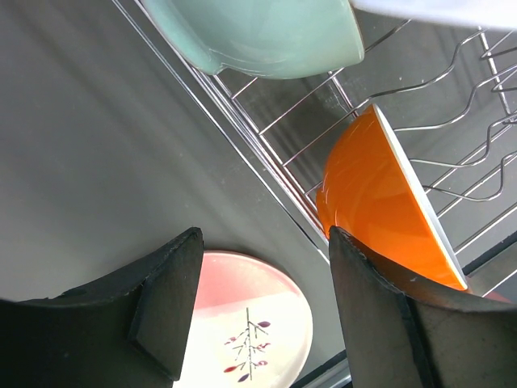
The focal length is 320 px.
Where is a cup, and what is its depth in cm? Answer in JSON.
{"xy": [280, 40], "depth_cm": 10.5}
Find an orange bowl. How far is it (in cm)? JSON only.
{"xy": [370, 196], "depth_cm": 14.5}
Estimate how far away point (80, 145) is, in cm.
21.0
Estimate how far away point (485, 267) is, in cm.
36.1
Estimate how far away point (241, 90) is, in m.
0.22
